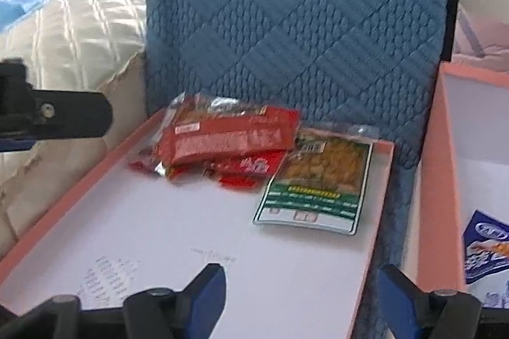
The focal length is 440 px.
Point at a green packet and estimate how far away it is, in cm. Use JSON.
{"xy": [318, 187], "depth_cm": 43.9}
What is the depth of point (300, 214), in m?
0.414
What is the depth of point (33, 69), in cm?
42.9
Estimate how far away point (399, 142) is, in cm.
48.5
